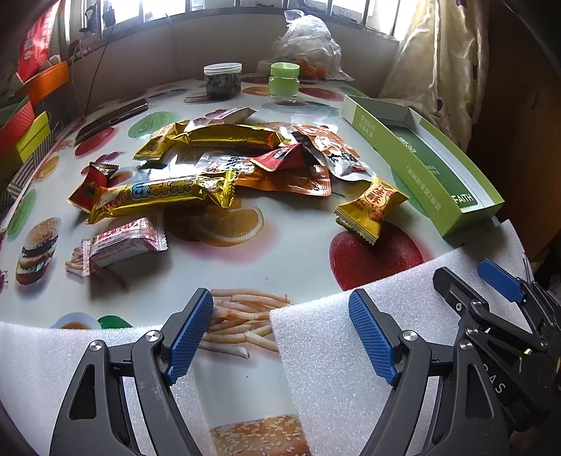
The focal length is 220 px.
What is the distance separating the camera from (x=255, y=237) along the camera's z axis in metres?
0.148

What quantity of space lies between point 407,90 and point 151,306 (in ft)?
2.950

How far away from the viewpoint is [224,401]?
8.6cm

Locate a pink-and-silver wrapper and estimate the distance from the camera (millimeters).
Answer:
(123,242), 117 millimeters

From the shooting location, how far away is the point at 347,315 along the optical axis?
0.115 m

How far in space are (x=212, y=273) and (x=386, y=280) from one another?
11.4 centimetres

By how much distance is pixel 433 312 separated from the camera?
0.116m

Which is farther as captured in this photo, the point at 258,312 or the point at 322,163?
the point at 322,163

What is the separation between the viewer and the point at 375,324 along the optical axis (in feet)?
0.263

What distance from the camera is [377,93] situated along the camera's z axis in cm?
62.0

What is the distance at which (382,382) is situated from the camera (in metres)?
0.091

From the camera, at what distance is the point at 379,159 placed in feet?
0.739

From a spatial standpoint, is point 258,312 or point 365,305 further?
point 258,312

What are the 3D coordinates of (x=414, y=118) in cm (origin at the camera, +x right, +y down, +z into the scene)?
(24.4, -21.0, 28.8)

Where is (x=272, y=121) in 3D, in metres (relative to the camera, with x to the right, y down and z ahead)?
(-0.009, -0.153, 0.260)

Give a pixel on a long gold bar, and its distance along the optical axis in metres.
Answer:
(158, 196), 0.139 metres

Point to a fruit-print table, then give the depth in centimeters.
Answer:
(281, 253), 14.3 centimeters

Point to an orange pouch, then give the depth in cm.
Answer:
[291,179], 17.5 cm

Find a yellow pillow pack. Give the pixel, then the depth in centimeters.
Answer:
(372, 207), 14.9 centimeters

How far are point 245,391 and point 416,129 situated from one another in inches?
16.87

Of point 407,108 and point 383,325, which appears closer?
point 383,325

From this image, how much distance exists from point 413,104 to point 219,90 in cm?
59.8
